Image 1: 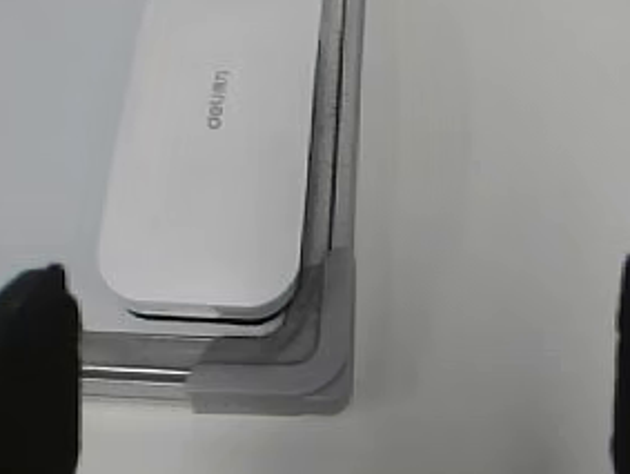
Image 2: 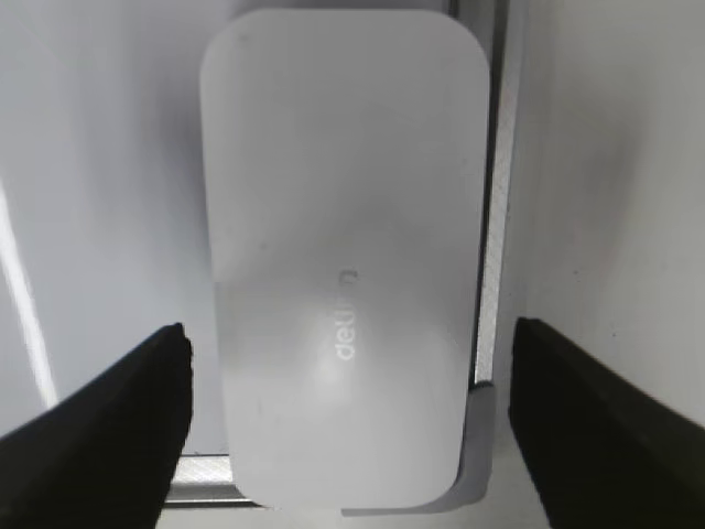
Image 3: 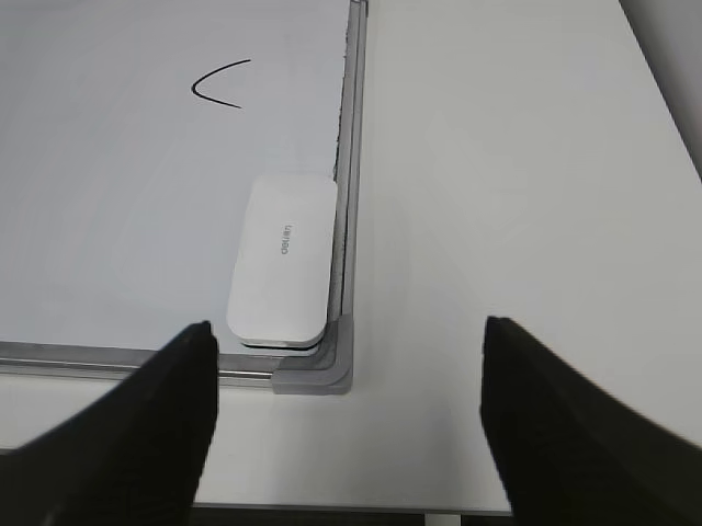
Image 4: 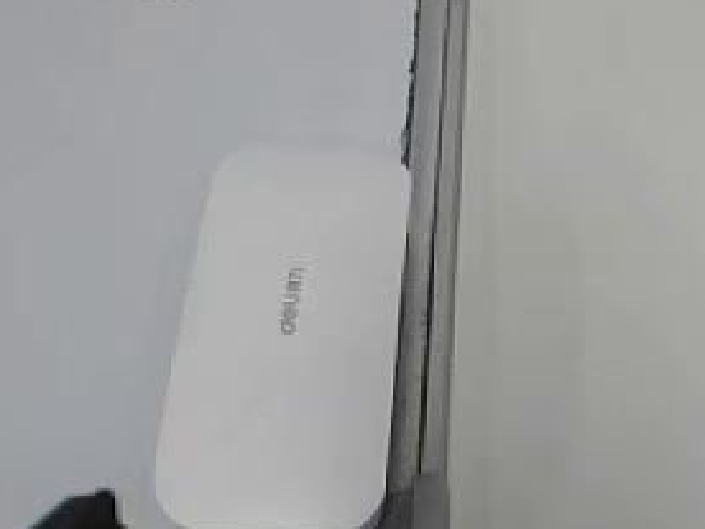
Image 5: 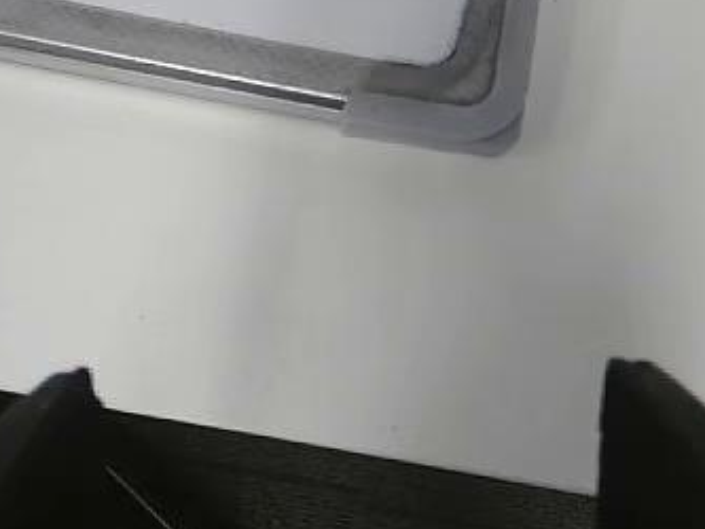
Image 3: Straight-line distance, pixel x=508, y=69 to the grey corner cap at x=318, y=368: 13.8 inches.
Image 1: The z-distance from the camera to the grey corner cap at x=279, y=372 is 12.7 inches.
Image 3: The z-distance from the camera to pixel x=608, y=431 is 3.0 inches.
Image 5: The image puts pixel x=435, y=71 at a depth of 10.9 inches.
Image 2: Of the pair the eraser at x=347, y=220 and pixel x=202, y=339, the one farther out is pixel x=202, y=339.
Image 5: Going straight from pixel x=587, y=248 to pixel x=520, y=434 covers 2.1 inches.
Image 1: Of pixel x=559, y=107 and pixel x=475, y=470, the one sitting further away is pixel x=559, y=107.
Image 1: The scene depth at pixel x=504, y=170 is 14.7 inches.
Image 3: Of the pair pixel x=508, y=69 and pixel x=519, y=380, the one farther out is pixel x=508, y=69.
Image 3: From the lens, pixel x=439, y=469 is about 11.9 inches away.
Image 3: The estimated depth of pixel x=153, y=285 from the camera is 14.1 inches.
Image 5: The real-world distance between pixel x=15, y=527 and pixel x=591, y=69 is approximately 9.1 inches.
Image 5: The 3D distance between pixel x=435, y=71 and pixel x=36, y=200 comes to 4.4 inches.
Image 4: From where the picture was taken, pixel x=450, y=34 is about 17.9 inches away.
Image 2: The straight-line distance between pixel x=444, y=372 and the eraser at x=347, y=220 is 1.9 inches.
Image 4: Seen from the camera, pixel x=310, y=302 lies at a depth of 14.2 inches.
